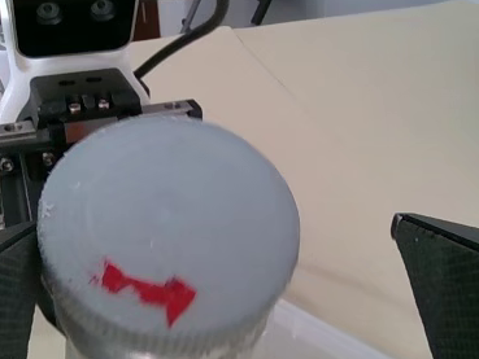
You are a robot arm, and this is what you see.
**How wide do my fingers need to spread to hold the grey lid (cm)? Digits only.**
4.6

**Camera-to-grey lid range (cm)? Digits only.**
9.3

